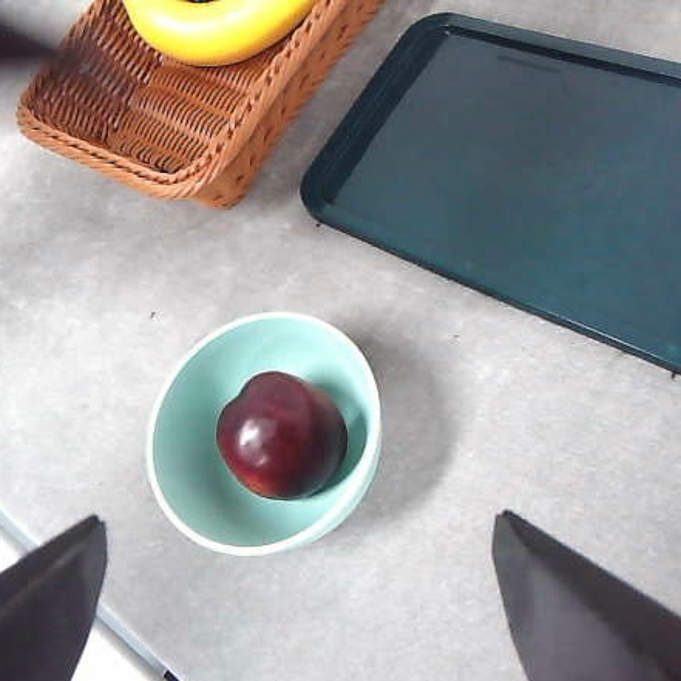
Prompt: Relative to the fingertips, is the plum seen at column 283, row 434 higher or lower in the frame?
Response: higher

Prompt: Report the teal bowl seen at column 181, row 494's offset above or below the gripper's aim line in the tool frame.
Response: 4.3 inches down

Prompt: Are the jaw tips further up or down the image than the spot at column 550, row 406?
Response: down

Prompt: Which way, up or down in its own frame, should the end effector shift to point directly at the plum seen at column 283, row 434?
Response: down

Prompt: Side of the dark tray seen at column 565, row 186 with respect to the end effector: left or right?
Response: right

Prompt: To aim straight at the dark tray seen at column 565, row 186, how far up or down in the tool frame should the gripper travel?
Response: 1.1 inches up

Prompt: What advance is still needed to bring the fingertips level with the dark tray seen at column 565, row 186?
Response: about 11.3 inches

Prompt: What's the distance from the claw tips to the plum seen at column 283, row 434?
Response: about 7.8 inches

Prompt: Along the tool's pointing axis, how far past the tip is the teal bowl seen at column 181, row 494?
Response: about 7.6 inches

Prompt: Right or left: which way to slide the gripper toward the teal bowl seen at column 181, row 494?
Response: left

